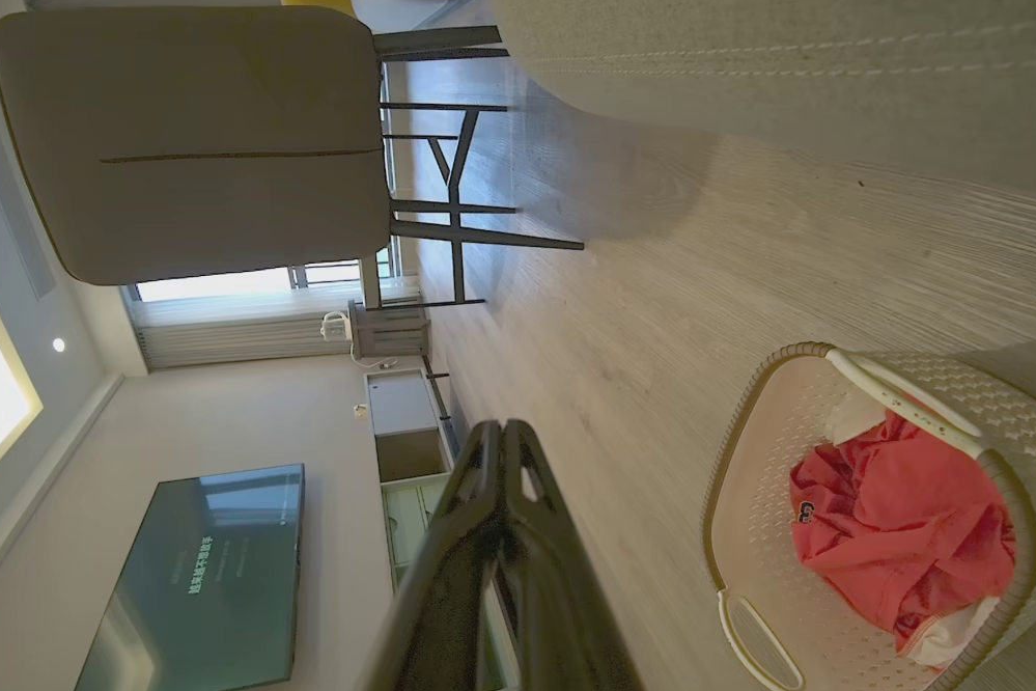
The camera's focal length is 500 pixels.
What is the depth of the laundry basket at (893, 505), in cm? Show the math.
Actual size ~ 30.9 cm
Edges: (763, 684), (988, 376)
Apparent size = sqrt((988 - 763)**2 + (684 - 376)**2) = 381 px
Distance from the camera = focal length * actual size / apparent size = 500 * 30.9 / 381 = 40.6 cm
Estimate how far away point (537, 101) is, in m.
1.247
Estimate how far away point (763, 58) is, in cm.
17.8
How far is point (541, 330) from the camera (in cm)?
139.2
